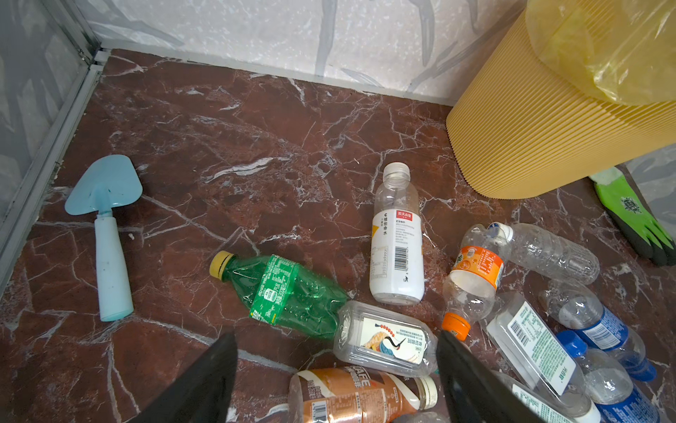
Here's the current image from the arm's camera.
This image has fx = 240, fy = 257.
### Please find the distance between the blue trowel and the gripper's fingertips.
a) 0.509 metres
b) 0.212 metres
c) 0.789 metres
d) 0.328 metres
d

### lateral delta fingertips to the green bottle
a) 0.051 metres to the left
b) 0.051 metres to the right
a

### How far forward is the green bottle, measured from the fingertips along where the gripper points?
a) 0.039 metres
b) 0.073 metres
c) 0.139 metres
d) 0.020 metres
c

